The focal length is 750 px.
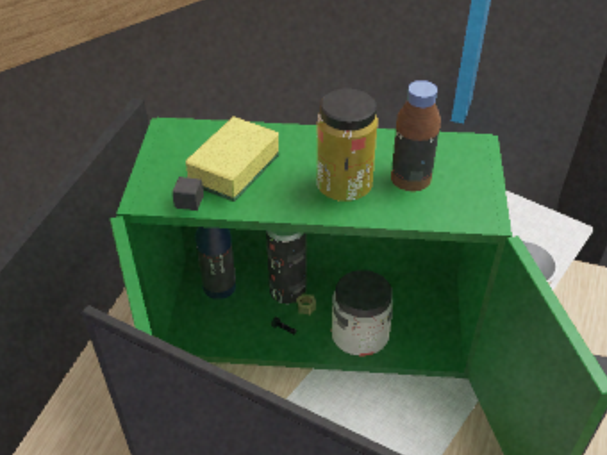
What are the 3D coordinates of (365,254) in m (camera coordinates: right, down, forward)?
(0.090, 0.040, 1.098)

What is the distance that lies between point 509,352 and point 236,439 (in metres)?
0.40

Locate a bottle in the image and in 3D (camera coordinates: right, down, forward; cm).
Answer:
[416,138], at (12.1, -9.5, 81.0)

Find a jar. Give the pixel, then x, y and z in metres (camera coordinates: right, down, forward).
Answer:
[347,143], at (0.046, -0.086, 0.787)

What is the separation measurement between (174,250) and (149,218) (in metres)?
0.23

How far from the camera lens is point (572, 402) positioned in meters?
0.72

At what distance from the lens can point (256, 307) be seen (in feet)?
3.51

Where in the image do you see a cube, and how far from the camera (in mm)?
[188,193], 821 mm

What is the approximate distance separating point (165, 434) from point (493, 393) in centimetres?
44.5

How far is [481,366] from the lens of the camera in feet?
3.07

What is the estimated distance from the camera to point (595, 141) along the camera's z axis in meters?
2.06

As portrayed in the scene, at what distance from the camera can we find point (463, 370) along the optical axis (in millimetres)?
988

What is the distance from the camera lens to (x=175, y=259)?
1071 mm

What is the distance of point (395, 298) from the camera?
42.52 inches

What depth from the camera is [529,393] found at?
0.81m

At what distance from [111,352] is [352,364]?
1.537ft

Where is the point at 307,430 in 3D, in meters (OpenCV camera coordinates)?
(0.003, 0.140, 0.508)
